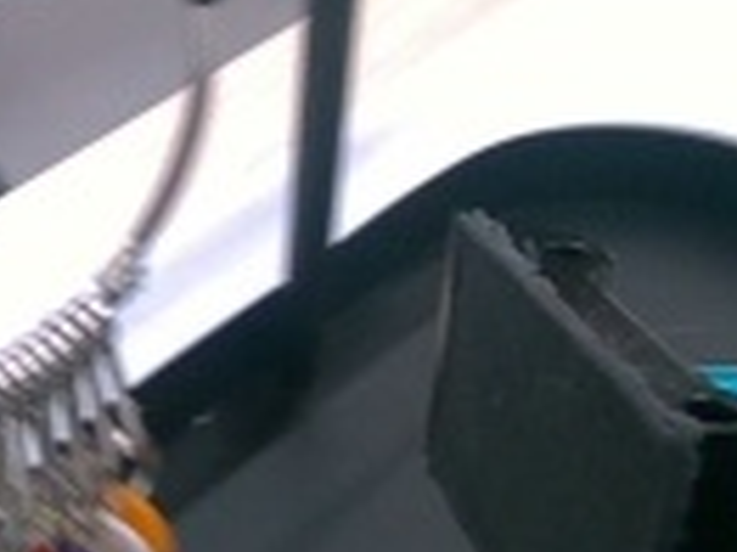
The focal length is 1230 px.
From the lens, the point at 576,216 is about 415 millimetres away.
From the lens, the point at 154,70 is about 1636 millimetres away.
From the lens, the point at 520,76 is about 483 millimetres away.
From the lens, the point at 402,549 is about 316 millimetres away.
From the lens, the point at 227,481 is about 325 millimetres away.
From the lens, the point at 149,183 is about 441 millimetres away.
